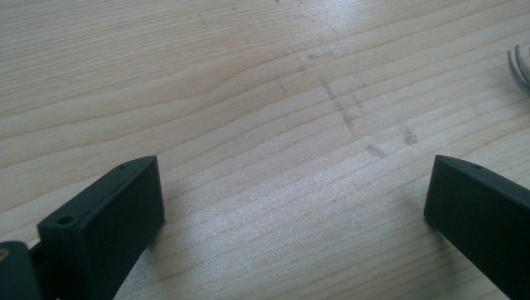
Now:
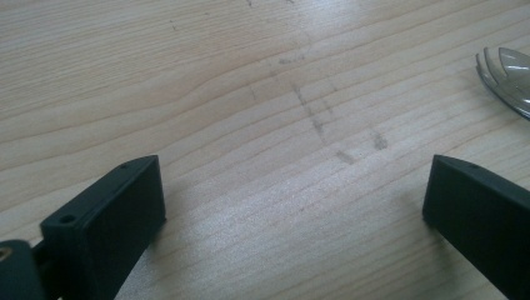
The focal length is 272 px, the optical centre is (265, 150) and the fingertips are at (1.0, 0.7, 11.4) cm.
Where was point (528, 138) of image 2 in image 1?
out of view
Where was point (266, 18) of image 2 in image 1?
[294, 14]
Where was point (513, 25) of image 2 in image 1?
out of view
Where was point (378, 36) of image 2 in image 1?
[405, 34]
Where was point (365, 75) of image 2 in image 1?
[394, 71]
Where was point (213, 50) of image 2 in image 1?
[242, 44]
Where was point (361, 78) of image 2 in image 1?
[390, 74]
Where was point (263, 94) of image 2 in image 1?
[292, 88]
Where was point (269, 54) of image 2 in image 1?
[297, 49]
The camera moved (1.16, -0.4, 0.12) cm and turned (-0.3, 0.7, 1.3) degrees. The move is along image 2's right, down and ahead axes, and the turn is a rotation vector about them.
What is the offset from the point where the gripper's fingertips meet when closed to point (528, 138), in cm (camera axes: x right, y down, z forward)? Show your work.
Match in image 1: out of view, so can't triangulate
Depth by eye ≈ 11.4 cm
Right of the camera = (x - centre x) * depth / focal length = (528 - 265) * 11.4 / 272 = 11.0 cm
Down from the camera = (y - centre y) * depth / focal length = (138 - 150) * 11.4 / 272 = -0.5 cm
Offset = (right, down, depth) - fingertips = (11.0, -0.5, 11.4) - (1.0, 0.7, 11.4) = (10.0, -1.2, 0.0) cm
Between the fingers? no
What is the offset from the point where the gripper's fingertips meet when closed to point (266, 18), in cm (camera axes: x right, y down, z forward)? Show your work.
Match in image 1: (294, 14)
Lens distortion: small
Corrected for the turn = (294, 14) rotated by (0.3, -0.7, -1.3) degrees = (288, 12)
Disparity in x = 288 - 266 = 22 px
Pixels from centre = 288 - 265 = 23 px
Depth = (focal length * move right - pixels from centre * move ahead) / disparity = (272 * 1.16 - 23 * 0.12) / 22 = (315.52 - 2.76) / 22 = 312.76 / 22 = 14.2 cm
Right of the camera = (x - centre x) * depth / focal length = (266 - 265) * 14.2 / 272 = 0.1 cm
Down from the camera = (y - centre y) * depth / focal length = (18 - 150) * 14.2 / 272 = -6.9 cm
Offset = (right, down, depth) - fingertips = (0.1, -6.9, 14.2) - (1.0, 0.7, 11.4) = (-0.9, -7.6, 2.8) cm
Between the fingers? no
